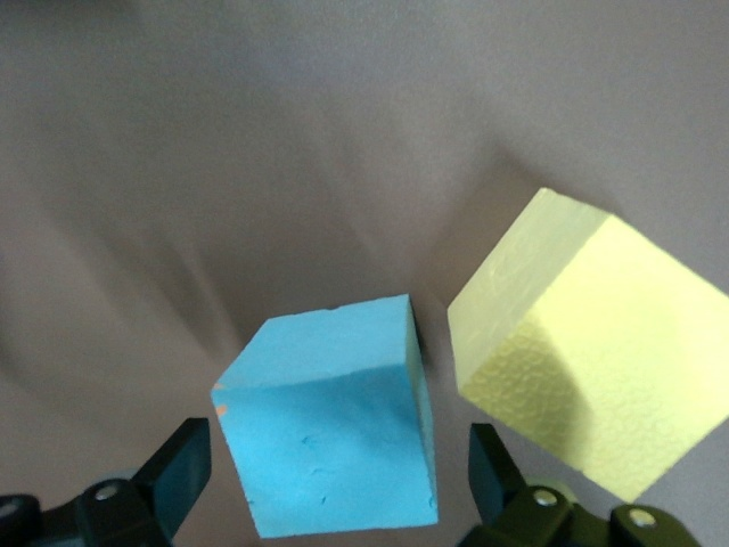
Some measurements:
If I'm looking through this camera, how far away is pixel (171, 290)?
192 mm
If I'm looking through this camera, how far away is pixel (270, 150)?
170 mm
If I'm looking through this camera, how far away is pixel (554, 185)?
162 mm
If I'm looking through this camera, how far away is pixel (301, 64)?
160 mm
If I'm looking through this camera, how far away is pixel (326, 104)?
163 mm
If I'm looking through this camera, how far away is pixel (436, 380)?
189 mm
